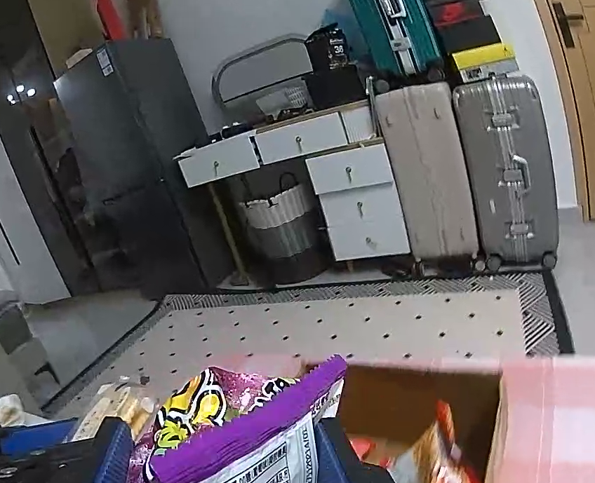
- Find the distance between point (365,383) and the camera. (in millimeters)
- Approximately 454 mm.
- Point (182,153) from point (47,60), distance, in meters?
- Approximately 1.196 m.
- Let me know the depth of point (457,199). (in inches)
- Approximately 81.1 in.
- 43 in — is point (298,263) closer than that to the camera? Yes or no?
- No.
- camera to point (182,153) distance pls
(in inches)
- Approximately 98.4 in.
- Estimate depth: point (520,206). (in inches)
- Approximately 74.8 in.
